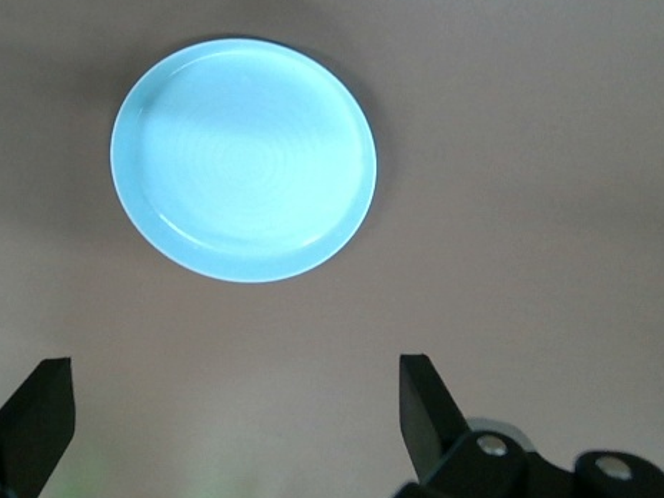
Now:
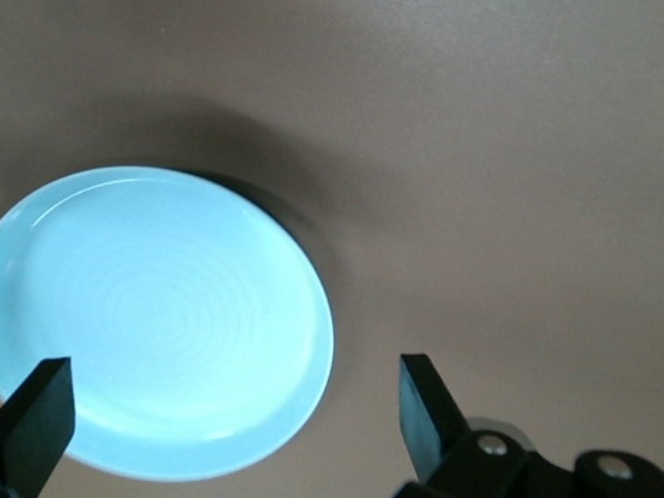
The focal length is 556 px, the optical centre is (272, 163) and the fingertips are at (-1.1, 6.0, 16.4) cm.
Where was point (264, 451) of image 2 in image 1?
[329, 254]
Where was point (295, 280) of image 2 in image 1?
[344, 119]
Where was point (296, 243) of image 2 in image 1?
[342, 85]
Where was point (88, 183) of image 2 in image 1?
[183, 62]
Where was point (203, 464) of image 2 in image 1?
[285, 269]
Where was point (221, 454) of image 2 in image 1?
[298, 260]
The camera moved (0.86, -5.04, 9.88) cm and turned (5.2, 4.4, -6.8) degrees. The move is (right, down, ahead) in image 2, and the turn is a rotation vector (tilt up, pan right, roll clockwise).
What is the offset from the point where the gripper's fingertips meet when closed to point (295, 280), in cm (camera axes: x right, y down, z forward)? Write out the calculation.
Same point in image 1: (344, 119)
Lens distortion: small
Corrected for the turn = (344, 119) rotated by (-5.2, -4.4, 6.8) degrees = (303, 176)
Parallax in y = 176 − 280 = -104 px
Pixels from centre = 176 − 163 = 13 px
Depth = (focal length × move down − pixels from centre × move ahead) ÷ parallax = (556 × (-5.04) − 13 × 9.88) ÷ (-104) = (-2802.24 − 128.44) ÷ (-104) = -2930.68 ÷ (-104) = 28.2 cm
Right of the camera = (x − centre x) × depth ÷ focal length = (295 − 272) × 28.2 ÷ 556 = 1.2 cm
Down from the camera = (y − centre y) × depth ÷ focal length = (280 − 163) × 28.2 ÷ 556 = 5.9 cm
From the fingertips = (right, down, depth) − fingertips = (1.2, 5.9, 28.2) − (-1.1, 6.0, 16.4) = (2.3, -0.1, 11.8) cm
Between the fingers? no
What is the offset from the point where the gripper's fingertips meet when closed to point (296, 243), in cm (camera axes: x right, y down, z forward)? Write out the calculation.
Same point in image 1: (342, 85)
Lens distortion: small
Corrected for the turn = (342, 85) rotated by (-5.2, -4.4, 6.8) degrees = (304, 142)
Parallax in y = 142 − 243 = -101 px
Pixels from centre = 142 − 163 = -21 px
Depth = (focal length × move down − pixels from centre × move ahead) ÷ parallax = (556 × (-5.04) − (-21) × 9.88) ÷ (-101) = (-2802.24 − (-207.48)) ÷ (-101) = -2594.76 ÷ (-101) = 25.7 cm
Right of the camera = (x − centre x) × depth ÷ focal length = (296 − 272) × 25.7 ÷ 556 = 1.1 cm
Down from the camera = (y − centre y) × depth ÷ focal length = (243 − 163) × 25.7 ÷ 556 = 3.7 cm
From the fingertips = (right, down, depth) − fingertips = (1.1, 3.7, 25.7) − (-1.1, 6.0, 16.4) = (2.2, -2.3, 9.3) cm
Between the fingers? no
